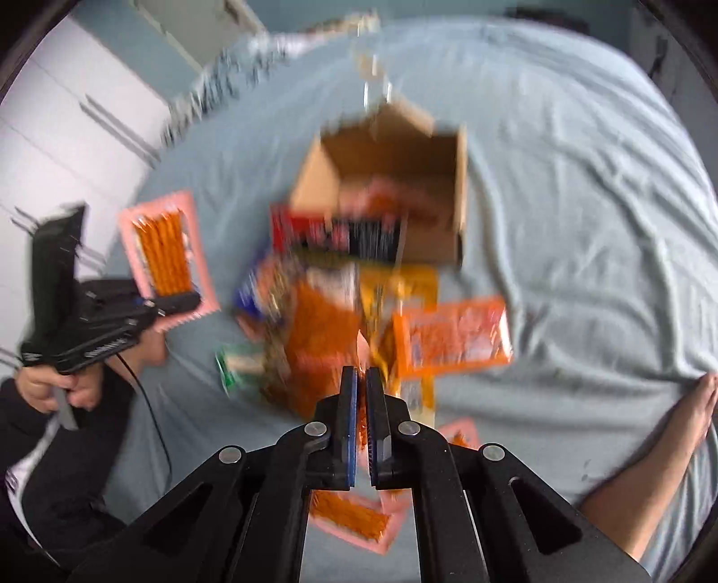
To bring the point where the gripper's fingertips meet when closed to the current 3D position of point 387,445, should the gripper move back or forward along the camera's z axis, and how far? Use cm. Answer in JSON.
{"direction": "back", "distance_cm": 5.8}

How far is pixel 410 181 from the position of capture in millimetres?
363

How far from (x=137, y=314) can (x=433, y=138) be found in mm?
345

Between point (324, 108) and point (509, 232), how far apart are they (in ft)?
1.671

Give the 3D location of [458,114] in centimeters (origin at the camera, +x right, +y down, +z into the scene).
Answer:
(16.7, -32.0, 40.0)

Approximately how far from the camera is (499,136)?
353 millimetres

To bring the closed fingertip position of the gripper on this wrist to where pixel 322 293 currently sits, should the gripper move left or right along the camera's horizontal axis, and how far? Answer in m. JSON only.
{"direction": "left", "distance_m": 0.043}

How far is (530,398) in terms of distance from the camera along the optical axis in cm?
22.8

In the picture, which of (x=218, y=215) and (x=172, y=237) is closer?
(x=172, y=237)

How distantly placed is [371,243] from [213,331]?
288 mm

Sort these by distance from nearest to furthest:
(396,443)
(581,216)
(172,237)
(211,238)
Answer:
1. (396,443)
2. (172,237)
3. (581,216)
4. (211,238)

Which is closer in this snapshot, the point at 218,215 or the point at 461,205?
the point at 461,205

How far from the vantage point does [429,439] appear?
7.0cm

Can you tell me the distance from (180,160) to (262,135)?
0.470m

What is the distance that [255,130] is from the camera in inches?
24.42

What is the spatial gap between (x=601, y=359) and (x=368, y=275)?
0.264 metres

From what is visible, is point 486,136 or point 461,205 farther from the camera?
point 486,136

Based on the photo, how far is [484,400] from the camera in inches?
9.65

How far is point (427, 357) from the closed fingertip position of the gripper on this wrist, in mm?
164

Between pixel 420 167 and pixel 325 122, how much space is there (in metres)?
0.310

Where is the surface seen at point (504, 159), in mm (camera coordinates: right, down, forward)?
(201, -197, 334)

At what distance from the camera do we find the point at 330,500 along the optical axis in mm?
250

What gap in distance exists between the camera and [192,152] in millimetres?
762

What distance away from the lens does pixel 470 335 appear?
0.273 meters

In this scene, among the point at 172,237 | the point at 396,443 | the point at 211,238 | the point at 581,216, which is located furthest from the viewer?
the point at 211,238

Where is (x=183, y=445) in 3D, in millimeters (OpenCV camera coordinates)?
(-287, 237, 338)

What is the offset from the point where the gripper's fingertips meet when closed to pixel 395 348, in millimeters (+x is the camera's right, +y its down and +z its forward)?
(31, 16, 157)
